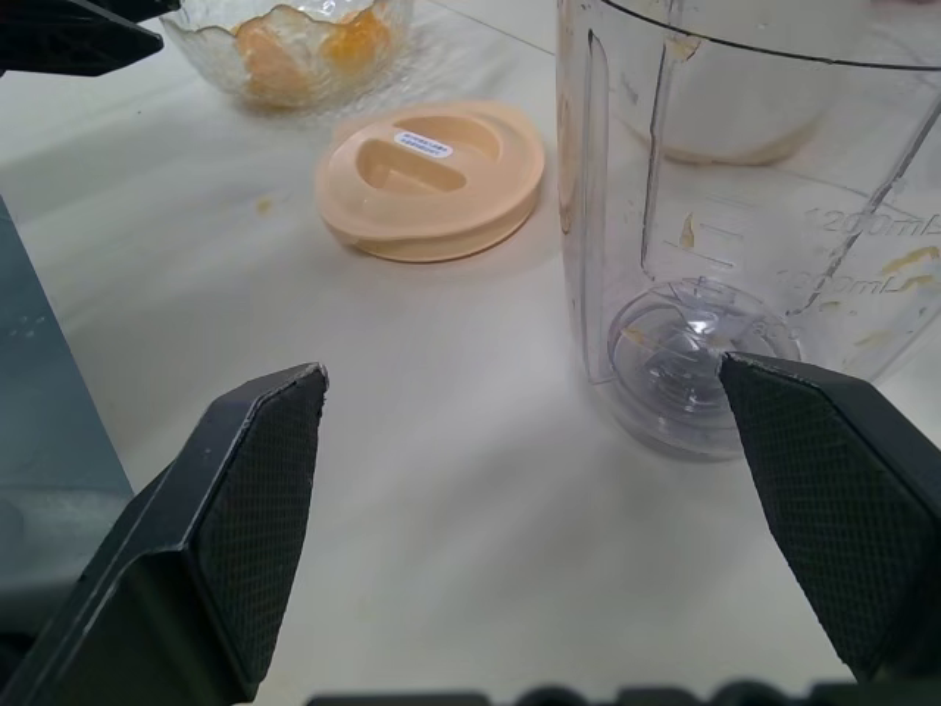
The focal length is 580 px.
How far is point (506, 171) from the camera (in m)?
0.31
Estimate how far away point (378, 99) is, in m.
0.41
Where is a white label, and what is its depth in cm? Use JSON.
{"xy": [427, 146], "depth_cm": 31.4}
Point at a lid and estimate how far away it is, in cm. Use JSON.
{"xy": [419, 183], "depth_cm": 32.1}
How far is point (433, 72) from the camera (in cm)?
42.7
